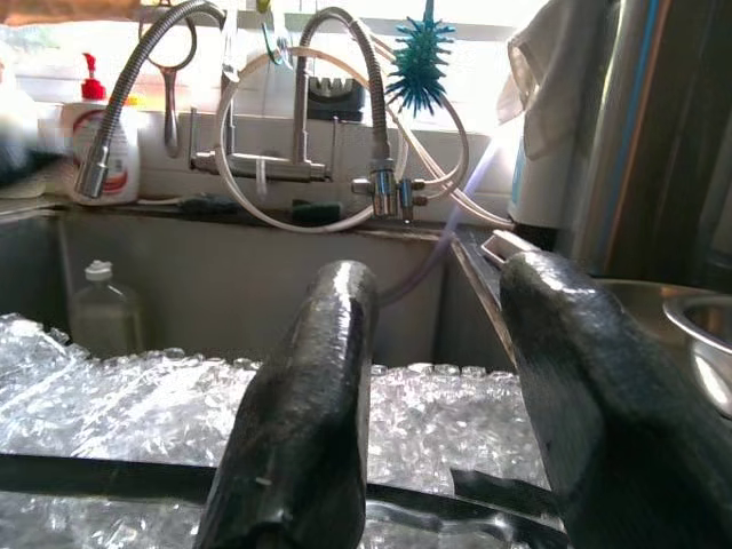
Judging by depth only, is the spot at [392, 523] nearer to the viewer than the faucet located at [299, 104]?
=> yes
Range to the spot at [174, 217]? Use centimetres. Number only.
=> 60.0
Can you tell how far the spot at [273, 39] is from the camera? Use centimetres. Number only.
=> 54.5
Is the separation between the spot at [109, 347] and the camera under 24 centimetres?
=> no
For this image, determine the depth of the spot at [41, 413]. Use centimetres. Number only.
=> 15.3
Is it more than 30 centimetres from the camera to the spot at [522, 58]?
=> yes
